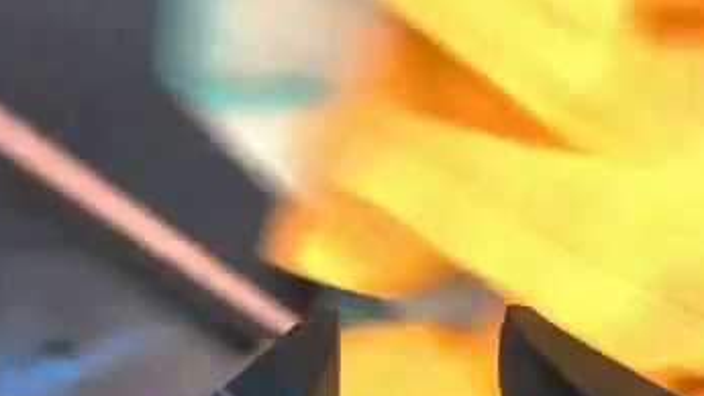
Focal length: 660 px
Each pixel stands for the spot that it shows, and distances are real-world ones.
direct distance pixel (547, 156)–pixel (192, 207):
4 inches
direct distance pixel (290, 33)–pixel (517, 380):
5 inches
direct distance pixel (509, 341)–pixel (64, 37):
6 inches
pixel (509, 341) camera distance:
4 inches
